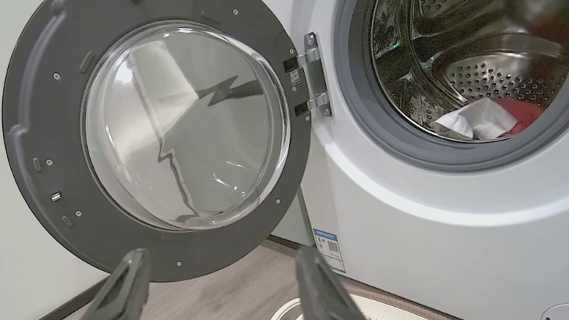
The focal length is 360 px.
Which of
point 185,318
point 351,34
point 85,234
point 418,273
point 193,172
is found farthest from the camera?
point 185,318

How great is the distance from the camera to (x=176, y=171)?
1.597 feet

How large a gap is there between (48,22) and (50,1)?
0.92 inches

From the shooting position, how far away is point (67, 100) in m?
0.408

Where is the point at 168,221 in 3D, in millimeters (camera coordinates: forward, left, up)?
(493, 165, -88)

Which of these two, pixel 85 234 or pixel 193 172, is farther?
pixel 193 172

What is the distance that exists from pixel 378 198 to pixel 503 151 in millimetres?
206

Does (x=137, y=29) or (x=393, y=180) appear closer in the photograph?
(x=137, y=29)

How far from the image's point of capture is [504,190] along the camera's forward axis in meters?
0.536

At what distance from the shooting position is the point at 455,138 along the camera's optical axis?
0.618 meters

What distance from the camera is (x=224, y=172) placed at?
53.8cm

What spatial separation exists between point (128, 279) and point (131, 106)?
405mm

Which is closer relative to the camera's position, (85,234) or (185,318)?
(85,234)

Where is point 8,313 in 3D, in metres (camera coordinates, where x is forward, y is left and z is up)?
(0.906, 0.826, -0.458)

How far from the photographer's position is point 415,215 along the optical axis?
0.629 meters

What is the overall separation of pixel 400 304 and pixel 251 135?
0.345 m

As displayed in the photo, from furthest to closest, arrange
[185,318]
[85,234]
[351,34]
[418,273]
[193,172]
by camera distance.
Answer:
[185,318]
[418,273]
[351,34]
[193,172]
[85,234]

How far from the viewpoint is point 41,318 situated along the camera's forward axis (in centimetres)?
97.4

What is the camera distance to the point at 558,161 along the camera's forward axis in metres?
0.478

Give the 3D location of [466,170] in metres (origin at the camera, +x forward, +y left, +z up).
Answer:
(0.562, -0.256, -0.018)

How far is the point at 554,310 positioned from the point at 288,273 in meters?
0.535

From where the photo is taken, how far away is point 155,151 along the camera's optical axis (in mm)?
467

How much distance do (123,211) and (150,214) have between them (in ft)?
0.123
